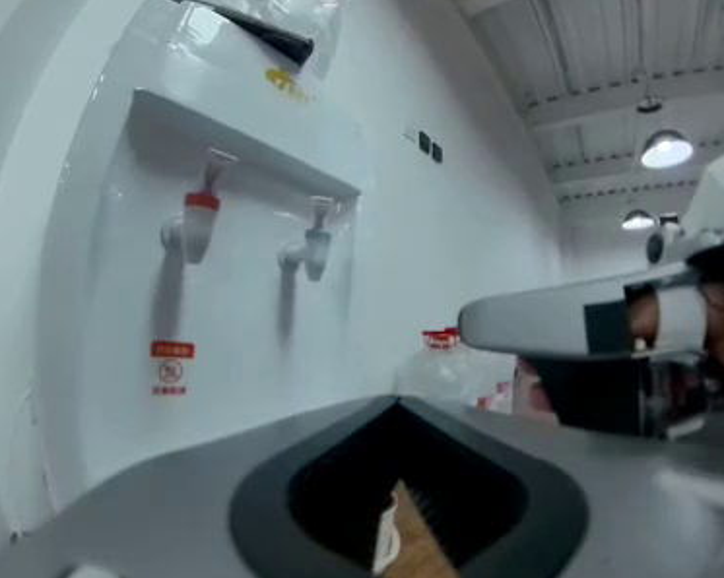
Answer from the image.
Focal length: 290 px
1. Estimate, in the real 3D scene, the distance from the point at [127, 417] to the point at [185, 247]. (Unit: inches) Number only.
5.2
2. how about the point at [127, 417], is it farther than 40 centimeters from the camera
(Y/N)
N
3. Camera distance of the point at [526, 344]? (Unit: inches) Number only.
4.2
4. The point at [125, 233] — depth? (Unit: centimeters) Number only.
17.1
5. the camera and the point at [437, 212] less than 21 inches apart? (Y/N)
N
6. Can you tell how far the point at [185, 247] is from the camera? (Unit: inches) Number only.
6.8
